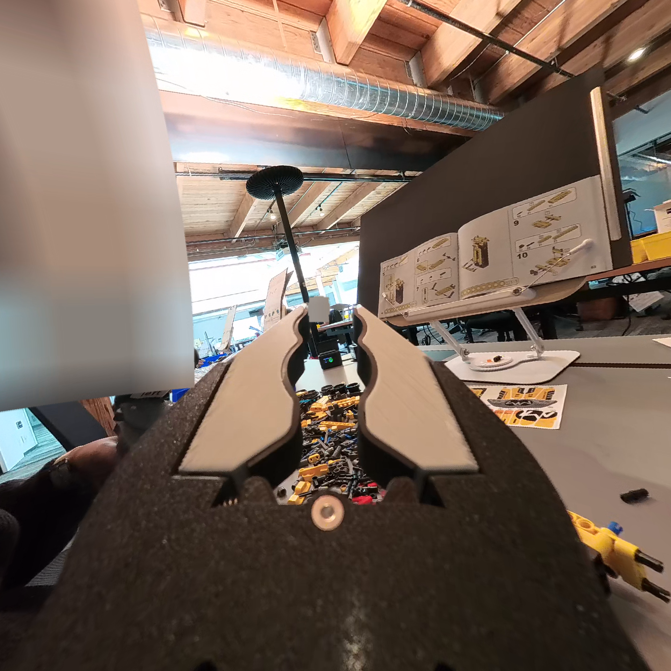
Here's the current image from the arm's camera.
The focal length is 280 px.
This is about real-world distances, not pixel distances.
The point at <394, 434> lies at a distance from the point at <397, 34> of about 4.1 metres.
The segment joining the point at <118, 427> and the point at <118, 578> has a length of 0.3 metres.
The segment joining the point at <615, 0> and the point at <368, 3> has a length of 2.6 metres.
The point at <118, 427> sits 0.3 metres from the camera.
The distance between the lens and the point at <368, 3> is 2.1 metres.
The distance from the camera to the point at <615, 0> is 2.7 metres.
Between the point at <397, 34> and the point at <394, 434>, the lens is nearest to the point at <394, 434>.
